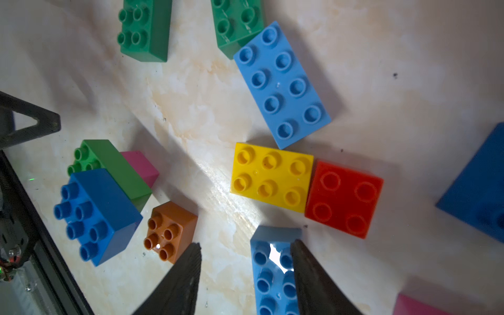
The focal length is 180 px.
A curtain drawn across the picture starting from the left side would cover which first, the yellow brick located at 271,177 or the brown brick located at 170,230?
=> The brown brick.
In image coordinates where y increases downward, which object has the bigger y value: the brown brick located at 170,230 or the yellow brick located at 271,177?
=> The brown brick.
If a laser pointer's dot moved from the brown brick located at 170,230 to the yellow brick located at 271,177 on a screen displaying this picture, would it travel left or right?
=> Right.
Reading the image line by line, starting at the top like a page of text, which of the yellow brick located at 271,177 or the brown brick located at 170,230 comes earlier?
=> The yellow brick.
